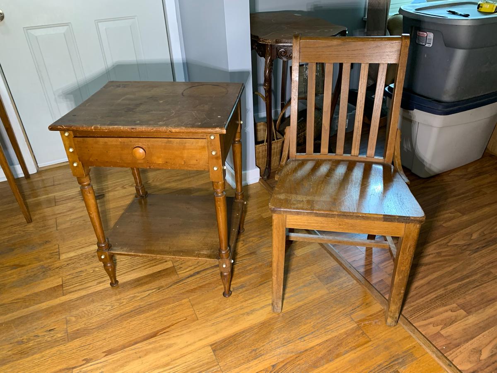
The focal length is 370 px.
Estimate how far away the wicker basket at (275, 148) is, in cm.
225.8
